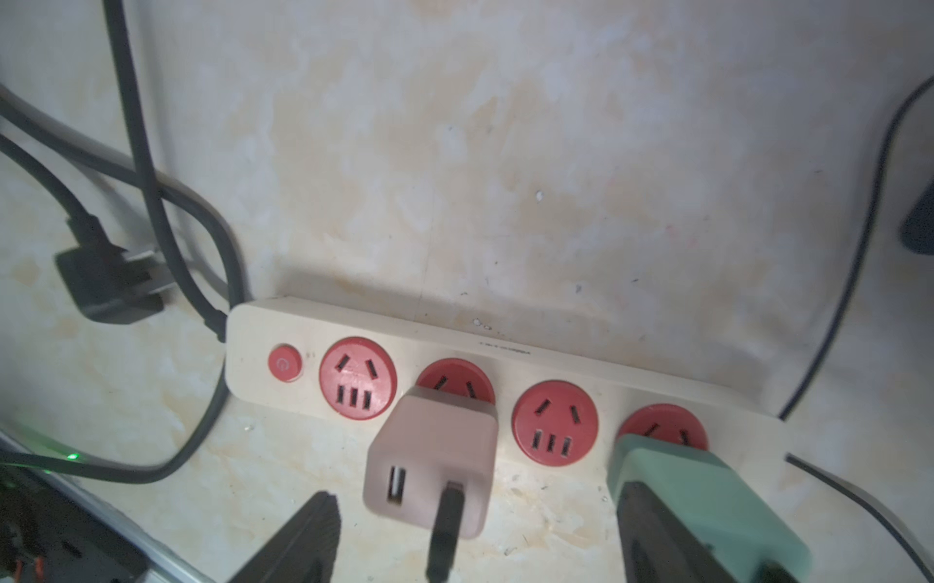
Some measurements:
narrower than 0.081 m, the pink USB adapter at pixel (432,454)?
Yep.
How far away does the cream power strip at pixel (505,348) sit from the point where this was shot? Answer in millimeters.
Somewhere near 152 mm.
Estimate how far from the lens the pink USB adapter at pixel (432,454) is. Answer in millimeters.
The depth is 105 mm.
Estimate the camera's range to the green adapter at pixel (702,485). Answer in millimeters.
It's roughly 112 mm from the lens.
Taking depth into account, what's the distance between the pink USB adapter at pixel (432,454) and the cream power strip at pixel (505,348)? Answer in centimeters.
Somewhere around 6.2 cm.
